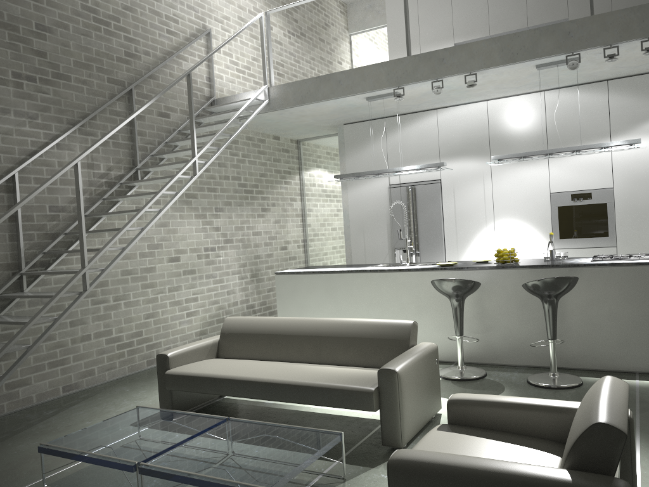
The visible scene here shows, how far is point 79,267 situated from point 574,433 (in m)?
4.97

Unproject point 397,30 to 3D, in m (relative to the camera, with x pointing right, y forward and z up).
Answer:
(1.30, 10.07, 3.81)

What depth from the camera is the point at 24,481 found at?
348 cm

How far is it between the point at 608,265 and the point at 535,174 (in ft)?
7.57

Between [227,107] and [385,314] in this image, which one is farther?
[227,107]

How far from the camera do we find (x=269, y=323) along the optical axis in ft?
15.7

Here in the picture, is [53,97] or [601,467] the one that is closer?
[601,467]

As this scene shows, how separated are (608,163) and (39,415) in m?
6.56

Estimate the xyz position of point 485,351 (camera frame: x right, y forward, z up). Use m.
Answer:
(1.59, 5.57, -1.07)

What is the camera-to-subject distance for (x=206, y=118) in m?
7.04

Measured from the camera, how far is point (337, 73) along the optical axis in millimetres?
6651

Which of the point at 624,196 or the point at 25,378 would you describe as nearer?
the point at 25,378

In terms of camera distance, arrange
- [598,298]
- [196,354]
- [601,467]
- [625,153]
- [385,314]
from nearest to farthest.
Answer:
[601,467] → [196,354] → [598,298] → [385,314] → [625,153]

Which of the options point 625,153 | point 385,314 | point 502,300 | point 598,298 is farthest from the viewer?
point 625,153

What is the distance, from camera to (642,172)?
21.3ft

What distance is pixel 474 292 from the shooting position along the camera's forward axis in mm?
5172

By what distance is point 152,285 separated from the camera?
649 cm

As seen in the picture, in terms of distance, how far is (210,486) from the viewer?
2.70 metres

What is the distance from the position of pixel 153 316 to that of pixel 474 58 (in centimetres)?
454

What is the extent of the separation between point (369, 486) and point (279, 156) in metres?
6.53

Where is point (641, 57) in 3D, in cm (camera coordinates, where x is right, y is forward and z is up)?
(326, 578, 191)

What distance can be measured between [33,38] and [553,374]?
18.6 ft

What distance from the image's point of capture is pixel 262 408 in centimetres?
465
